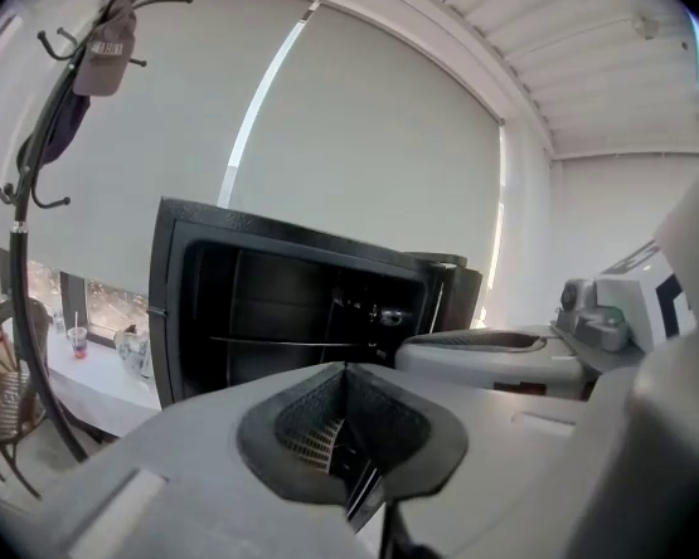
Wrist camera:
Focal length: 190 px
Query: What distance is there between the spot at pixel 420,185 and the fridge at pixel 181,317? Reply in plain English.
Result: In the real scene, the spot at pixel 420,185 and the fridge at pixel 181,317 are separated by 1.078 meters, point to point.
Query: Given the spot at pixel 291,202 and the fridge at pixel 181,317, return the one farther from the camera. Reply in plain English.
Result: Looking at the spot at pixel 291,202 and the fridge at pixel 181,317, the one further back is the spot at pixel 291,202.
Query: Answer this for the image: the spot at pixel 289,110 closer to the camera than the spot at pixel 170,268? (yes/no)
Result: no
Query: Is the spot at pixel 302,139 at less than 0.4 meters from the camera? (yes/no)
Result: no
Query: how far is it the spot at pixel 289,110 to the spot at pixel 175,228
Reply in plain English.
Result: Measured point to point, the spot at pixel 289,110 and the spot at pixel 175,228 are 0.815 meters apart.
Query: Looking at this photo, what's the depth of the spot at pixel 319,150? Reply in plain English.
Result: Looking through the camera, the spot at pixel 319,150 is about 0.692 meters away.
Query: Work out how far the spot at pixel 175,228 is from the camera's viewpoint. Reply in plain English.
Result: The z-distance from the camera to the spot at pixel 175,228 is 0.138 meters.
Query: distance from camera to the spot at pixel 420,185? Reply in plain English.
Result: From where the picture was taken, the spot at pixel 420,185 is about 0.912 meters away.
